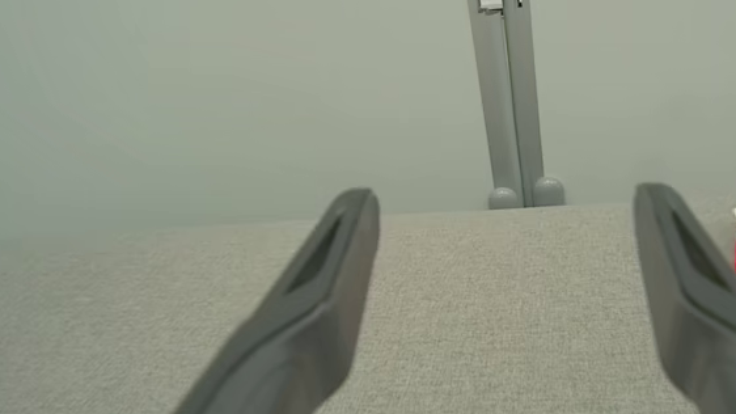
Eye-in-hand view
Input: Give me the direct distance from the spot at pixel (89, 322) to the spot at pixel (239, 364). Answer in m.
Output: 0.429 m
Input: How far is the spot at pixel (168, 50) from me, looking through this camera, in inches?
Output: 33.2 in
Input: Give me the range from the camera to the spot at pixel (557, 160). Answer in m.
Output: 0.787 m
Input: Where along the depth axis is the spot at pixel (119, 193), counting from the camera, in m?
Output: 0.973 m
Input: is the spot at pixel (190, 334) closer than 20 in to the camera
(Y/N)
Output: Y
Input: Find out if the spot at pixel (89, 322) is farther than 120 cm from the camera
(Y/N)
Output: N
